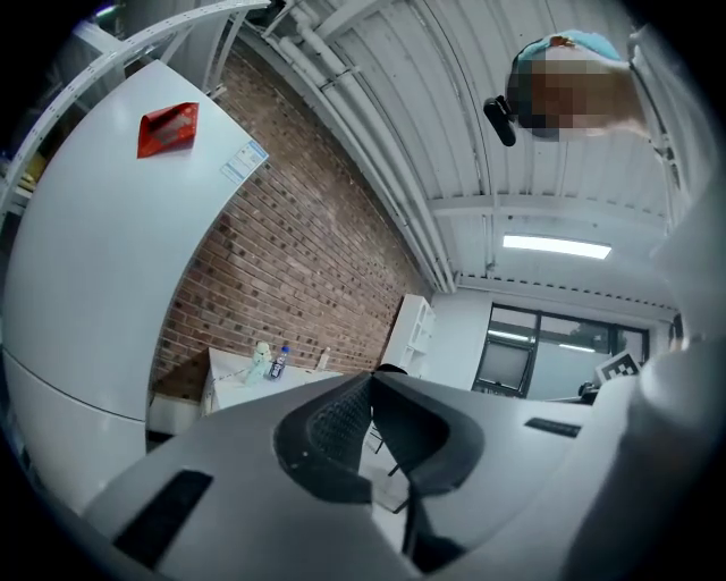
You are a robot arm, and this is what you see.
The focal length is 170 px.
<question>What is the true 3D distance from pixel <492, 367> to pixel <435, 242>?</question>
<answer>242 centimetres</answer>
<question>Give me the depth of pixel <435, 242>.</question>
<answer>196 centimetres</answer>
<question>Give me the depth of pixel <458, 291>.</question>
<answer>307 centimetres</answer>
<question>Which is nearer in depth, pixel <307, 175> or pixel <416, 173>?</question>
<answer>Pixel <307, 175></answer>
